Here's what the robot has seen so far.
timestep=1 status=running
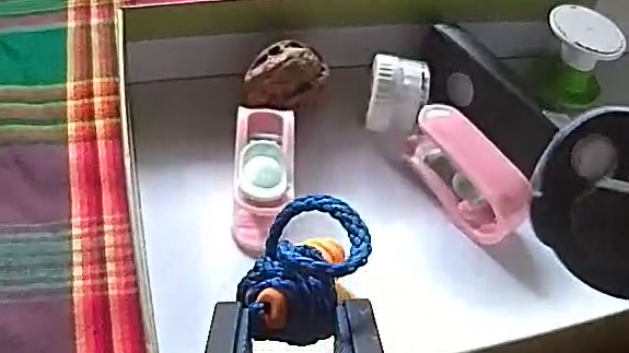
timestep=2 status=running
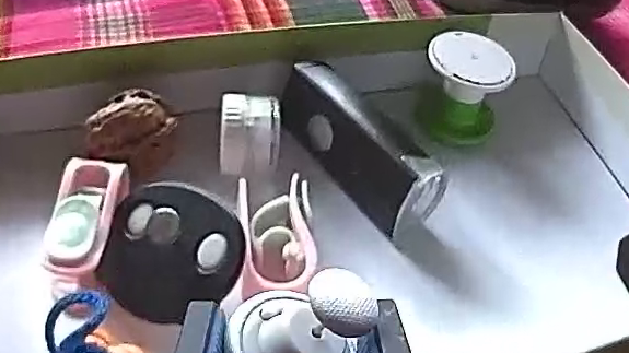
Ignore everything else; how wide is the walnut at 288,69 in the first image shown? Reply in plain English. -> 30 millimetres or so.
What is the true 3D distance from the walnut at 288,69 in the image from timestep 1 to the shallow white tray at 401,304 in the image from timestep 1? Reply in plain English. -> About 85 millimetres apart.
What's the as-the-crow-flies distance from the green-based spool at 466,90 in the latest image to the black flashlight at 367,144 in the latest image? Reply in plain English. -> Just about 54 millimetres.
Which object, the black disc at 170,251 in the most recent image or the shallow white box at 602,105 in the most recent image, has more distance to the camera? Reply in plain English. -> Farther: the shallow white box
